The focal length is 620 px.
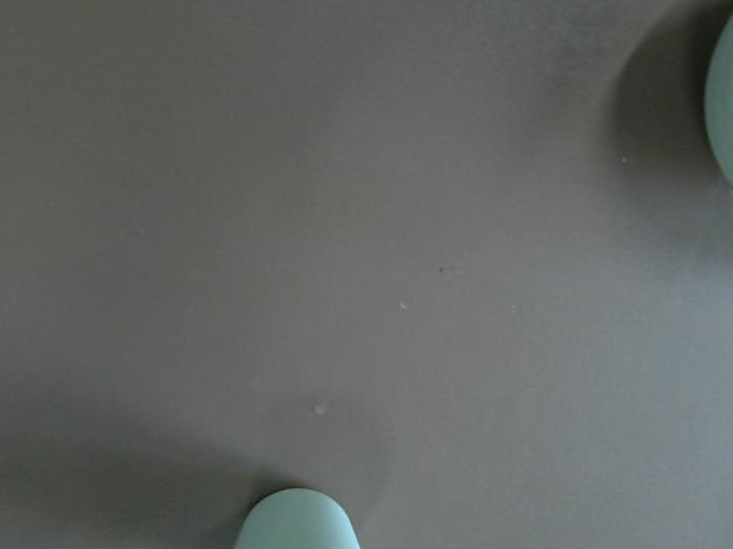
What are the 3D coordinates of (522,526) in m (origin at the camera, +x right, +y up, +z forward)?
(0.085, -0.137, 0.336)

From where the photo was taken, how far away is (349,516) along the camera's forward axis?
0.324 metres

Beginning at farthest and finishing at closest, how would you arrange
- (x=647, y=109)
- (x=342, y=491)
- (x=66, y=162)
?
(x=342, y=491) → (x=647, y=109) → (x=66, y=162)

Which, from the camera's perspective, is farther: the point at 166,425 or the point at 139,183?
the point at 166,425

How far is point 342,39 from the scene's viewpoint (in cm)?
28.1

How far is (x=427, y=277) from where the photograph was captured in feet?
1.000

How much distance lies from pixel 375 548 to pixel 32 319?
0.209 metres

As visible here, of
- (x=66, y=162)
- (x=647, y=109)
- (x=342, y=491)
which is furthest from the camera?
(x=342, y=491)

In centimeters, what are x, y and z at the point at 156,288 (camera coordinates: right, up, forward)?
(-9.9, -0.7, 29.2)

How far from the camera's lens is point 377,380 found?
0.312m

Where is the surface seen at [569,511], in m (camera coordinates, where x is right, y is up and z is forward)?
(0.110, -0.129, 0.337)

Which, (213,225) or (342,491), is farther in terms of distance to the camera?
(342,491)

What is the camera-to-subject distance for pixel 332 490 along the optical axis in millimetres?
321

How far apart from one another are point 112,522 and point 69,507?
0.073ft

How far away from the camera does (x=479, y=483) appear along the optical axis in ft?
1.077

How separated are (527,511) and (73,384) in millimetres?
244

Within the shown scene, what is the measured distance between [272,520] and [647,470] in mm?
203

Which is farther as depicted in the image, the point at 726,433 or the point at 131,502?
the point at 726,433

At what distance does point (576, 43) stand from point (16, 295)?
11.19 inches

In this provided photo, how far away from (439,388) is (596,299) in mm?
91

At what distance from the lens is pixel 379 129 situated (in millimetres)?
290

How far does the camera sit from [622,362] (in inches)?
12.75

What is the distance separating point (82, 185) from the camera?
28.0 cm
